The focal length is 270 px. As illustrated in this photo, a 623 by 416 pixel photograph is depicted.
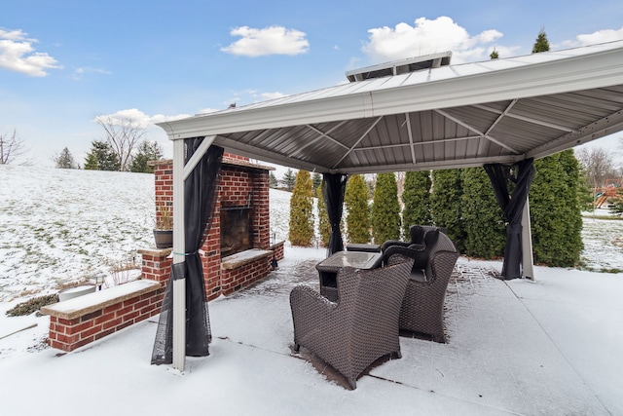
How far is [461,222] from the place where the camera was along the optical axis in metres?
6.16

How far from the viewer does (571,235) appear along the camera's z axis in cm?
519

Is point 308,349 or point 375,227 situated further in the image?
point 375,227

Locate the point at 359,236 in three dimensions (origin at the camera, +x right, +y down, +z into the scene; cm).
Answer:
(134, 79, 746)

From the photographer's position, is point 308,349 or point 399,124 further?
point 399,124

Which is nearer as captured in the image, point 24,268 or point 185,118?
point 185,118

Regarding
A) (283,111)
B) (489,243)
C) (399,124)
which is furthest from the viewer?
(489,243)

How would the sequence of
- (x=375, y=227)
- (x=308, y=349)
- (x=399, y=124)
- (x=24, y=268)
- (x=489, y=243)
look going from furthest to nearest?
(x=375, y=227) > (x=489, y=243) > (x=24, y=268) > (x=399, y=124) > (x=308, y=349)

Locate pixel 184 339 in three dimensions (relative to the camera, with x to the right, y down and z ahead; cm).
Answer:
(-111, 115, 234)

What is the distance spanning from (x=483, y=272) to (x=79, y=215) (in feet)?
33.9

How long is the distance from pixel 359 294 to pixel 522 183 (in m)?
4.17

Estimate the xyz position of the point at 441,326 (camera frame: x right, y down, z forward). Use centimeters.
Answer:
(130, 119, 269)

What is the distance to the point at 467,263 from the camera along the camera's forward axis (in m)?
5.73

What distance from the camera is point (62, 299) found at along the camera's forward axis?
311 centimetres

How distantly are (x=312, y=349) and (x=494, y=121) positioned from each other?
124 inches

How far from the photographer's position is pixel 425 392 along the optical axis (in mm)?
2006

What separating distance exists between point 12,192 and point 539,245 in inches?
567

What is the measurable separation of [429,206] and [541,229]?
2131mm

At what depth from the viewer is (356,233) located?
7480 mm

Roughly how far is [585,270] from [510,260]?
1.87 meters

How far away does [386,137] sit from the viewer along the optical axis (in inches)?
160

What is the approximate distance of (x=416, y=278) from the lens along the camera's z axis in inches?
142

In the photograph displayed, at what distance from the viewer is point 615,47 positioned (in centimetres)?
138
